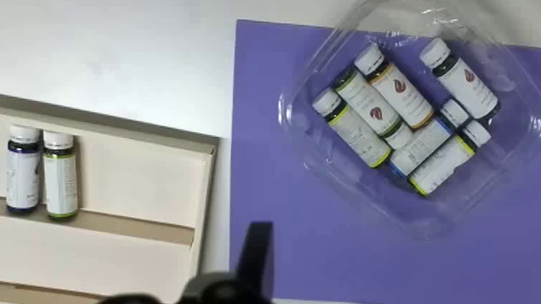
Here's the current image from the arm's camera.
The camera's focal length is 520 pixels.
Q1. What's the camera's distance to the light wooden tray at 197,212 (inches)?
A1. 18 in

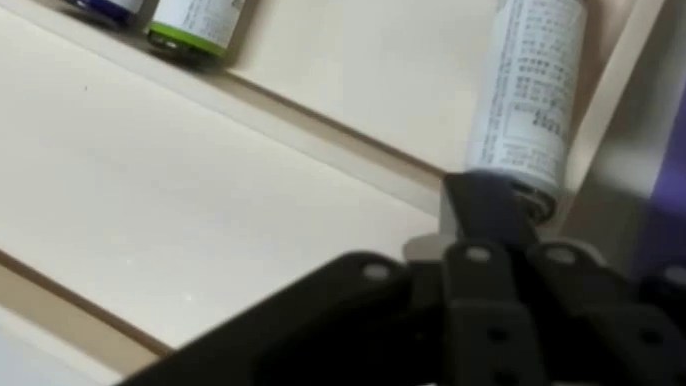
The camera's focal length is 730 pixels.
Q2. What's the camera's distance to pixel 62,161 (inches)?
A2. 10 in

